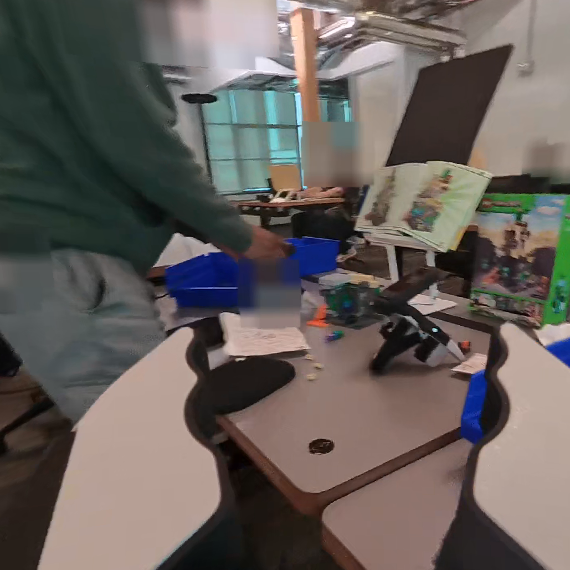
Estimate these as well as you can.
Please tell me the depth of the small brick build at (348, 299) as seen from the camera. In cm, please.
roughly 101.0 cm

Estimate depth: the spot at (568, 524). In cm, please.
roughly 5.8 cm

Give the depth of the green toy box at (527, 256) relative to the camera. In cm, please.
roughly 88.2 cm

